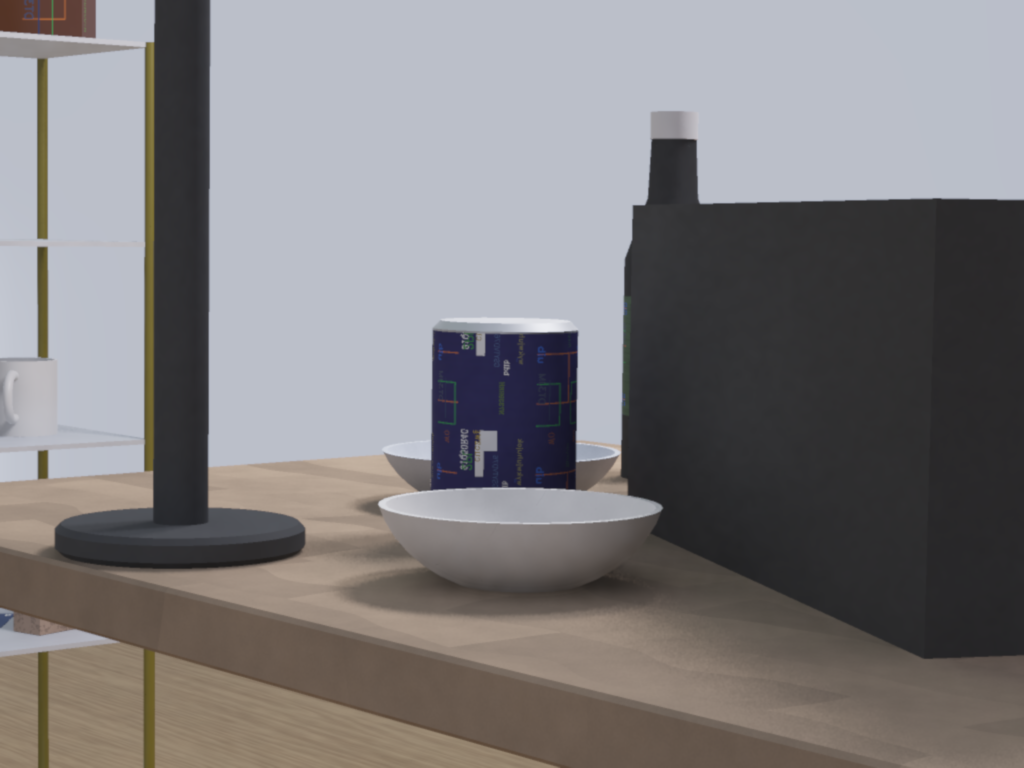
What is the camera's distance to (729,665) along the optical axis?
801mm

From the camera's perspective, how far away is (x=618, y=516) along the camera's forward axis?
1014 millimetres

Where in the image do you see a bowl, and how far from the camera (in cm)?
(520, 545), 92.2 cm

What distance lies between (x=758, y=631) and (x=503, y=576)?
4.83 inches

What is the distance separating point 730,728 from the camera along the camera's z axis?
0.705 meters

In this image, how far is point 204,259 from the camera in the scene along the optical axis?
41.21 inches

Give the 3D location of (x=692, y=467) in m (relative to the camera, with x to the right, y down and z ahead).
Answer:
(0.088, 0.041, 1.078)

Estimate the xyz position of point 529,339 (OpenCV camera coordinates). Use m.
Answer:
(0.009, -0.022, 1.089)

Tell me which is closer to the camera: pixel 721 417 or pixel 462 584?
pixel 462 584

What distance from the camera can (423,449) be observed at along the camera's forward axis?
129.7 centimetres

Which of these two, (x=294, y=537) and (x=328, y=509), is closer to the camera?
(x=294, y=537)

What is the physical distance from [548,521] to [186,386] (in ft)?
0.599

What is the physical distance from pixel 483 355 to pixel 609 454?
0.199 m

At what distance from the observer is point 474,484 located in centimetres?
109.4

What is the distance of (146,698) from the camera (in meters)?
2.347

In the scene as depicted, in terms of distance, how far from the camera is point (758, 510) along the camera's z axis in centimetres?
98.8

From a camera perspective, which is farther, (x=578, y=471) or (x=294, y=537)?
(x=578, y=471)

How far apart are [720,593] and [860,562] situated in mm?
98
